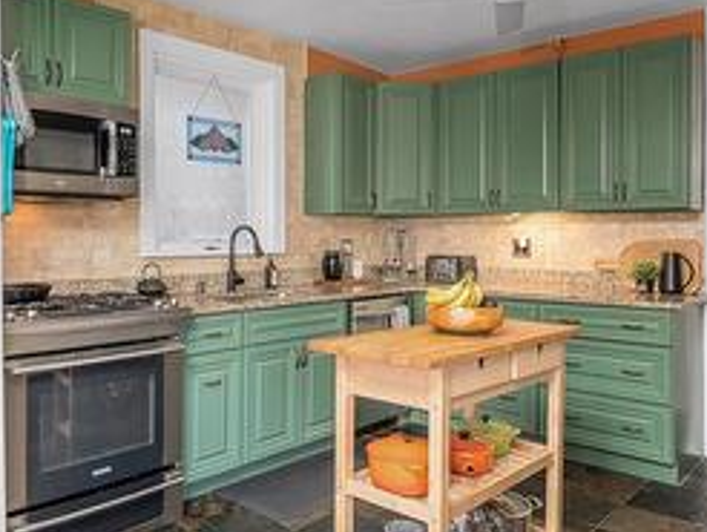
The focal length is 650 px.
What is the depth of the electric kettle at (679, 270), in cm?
381.2
